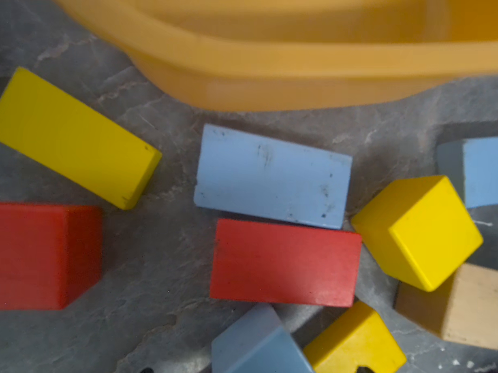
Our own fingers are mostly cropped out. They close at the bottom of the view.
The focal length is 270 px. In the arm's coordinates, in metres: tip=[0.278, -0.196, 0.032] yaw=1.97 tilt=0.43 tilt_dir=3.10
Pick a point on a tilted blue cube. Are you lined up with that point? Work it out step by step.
Tilted blue cube: at (259, 372)
Spot straight below the gripper: (255, 371)
Error right in the picture ≈ 0.001 m
Error up in the picture ≈ 0.001 m
Picture right, in the arm's axes = (cos(yaw), sin(yaw)) = (cos(1.97), sin(1.97)) = (-0.389, 0.921)
Picture up, in the arm's axes = (-sin(yaw), cos(yaw)) = (-0.921, -0.389)
Move = error right × picture right + error up × picture up = 0.001 × (-0.389, 0.921) + 0.001 × (-0.921, -0.389) = (-0.001, 0.001) m
New position = tip + move = (0.278, -0.196) + (-0.001, 0.001) = (0.277, -0.195) m
Distance to move = √((-0.001)² + 0.001²) = 0.001 m
Lined up (within 0.02 m)? 0.001 < 0.02, so yes
